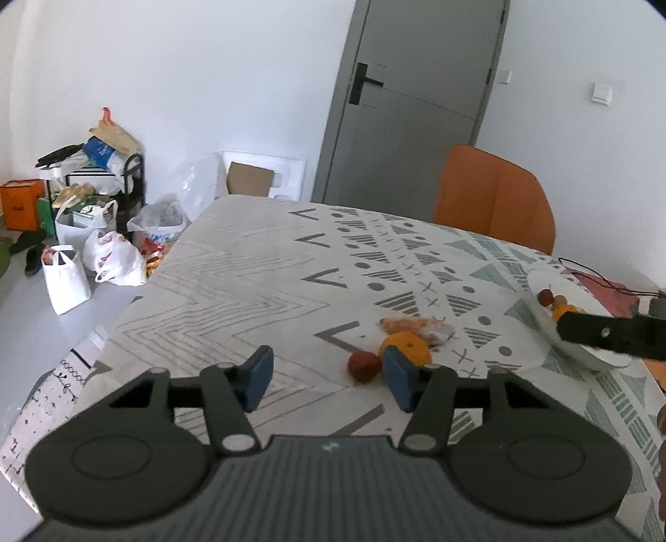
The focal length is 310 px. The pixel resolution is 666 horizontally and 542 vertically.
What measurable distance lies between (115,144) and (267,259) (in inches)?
61.31

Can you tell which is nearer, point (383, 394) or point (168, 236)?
point (383, 394)

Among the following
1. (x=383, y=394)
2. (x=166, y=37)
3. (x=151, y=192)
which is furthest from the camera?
(x=151, y=192)

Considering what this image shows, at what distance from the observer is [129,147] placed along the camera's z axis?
4.209 ft

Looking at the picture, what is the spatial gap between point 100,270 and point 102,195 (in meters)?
0.463

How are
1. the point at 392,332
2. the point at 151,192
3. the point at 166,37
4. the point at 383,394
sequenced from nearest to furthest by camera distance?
the point at 383,394
the point at 392,332
the point at 166,37
the point at 151,192

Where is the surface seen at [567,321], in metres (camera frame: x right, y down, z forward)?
(0.160, 0.029, 0.164)

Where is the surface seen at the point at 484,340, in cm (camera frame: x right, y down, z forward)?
(16.2, 6.5, 29.4)

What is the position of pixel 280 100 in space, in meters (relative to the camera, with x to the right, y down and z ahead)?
(-0.262, -0.932, 1.415)

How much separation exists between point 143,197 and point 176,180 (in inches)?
13.17

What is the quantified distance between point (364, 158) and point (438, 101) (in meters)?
0.561

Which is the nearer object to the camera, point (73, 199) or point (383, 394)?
point (383, 394)

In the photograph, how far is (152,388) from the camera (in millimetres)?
79

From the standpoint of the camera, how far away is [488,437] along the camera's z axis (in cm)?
5.6

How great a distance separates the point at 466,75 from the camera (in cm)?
138.9

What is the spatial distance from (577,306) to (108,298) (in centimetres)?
160.7

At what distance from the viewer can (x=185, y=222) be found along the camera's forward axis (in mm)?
1442

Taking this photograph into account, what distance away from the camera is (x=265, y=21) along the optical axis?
1152mm

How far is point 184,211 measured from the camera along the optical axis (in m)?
1.443

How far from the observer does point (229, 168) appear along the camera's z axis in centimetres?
153.5

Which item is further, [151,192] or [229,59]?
[151,192]

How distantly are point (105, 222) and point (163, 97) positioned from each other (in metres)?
0.746

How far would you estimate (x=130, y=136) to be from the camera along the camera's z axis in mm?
1355
